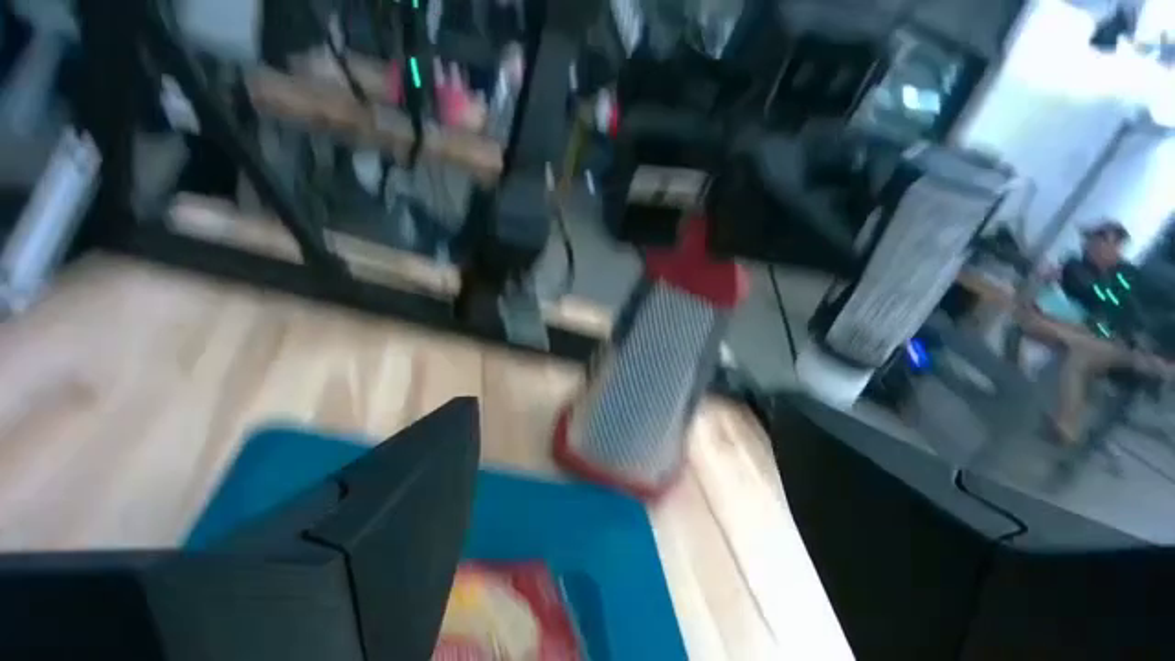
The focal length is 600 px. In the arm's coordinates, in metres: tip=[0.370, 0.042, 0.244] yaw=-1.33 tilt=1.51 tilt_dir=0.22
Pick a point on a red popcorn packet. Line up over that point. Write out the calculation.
Red popcorn packet: pixel (507, 616)
Where the gripper would land: below the picture
Offset right in the picture ≈ 0.018 m
Offset up in the picture ≈ 0.156 m
Picture right, in the arm's axes = (cos(yaw), sin(yaw)) = (cos(-1.33), sin(-1.33)) = (0.238, -0.971)
Picture up, in the arm's axes = (-sin(yaw), cos(yaw)) = (0.971, 0.238)
Move = offset right × picture right + offset up × picture up = 0.018 × (0.238, -0.971) + 0.156 × (0.971, 0.238) = (0.156, 0.020) m
Goal = tip + move = (0.370, 0.042) + (0.156, 0.020) = (0.526, 0.062) m
Length of the move = √(0.156² + 0.020²) = 0.157 m
Lined up to begin with (within 0.02 m)? 0.157 ≥ 0.02, so no
